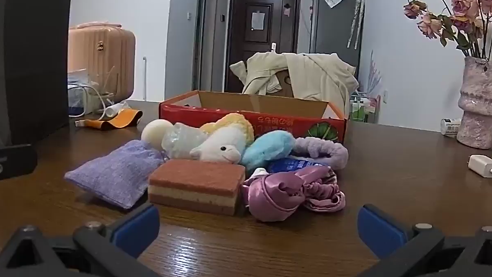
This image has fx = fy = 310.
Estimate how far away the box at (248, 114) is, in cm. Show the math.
Physical size ≈ 32.2 cm
Opposite edges: (159, 109), (345, 121)
Size in pixels = √((345 − 159)² + (121 − 109)²) = 186 px
Distance = focal length × physical size ÷ size in pixels = 310 × 32.2 ÷ 186 = 53.7 cm
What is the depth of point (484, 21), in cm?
56.7
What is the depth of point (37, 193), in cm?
29.7
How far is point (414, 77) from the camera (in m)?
1.440
